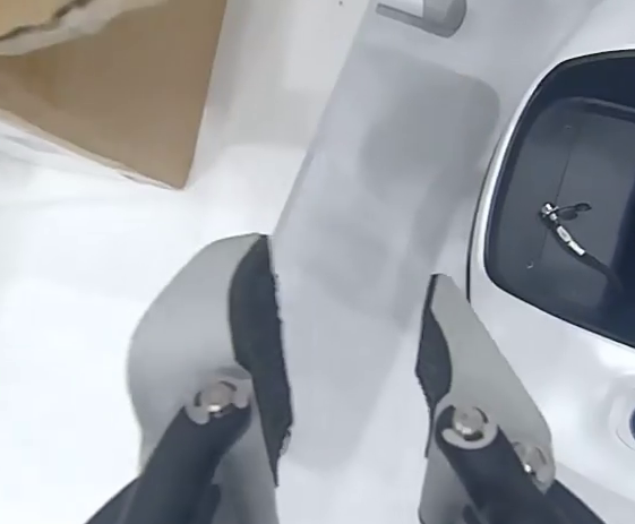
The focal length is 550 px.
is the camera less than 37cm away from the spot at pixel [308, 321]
no

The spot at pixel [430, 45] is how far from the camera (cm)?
89cm

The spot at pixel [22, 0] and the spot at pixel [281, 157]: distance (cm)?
17cm

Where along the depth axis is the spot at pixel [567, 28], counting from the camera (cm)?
84cm

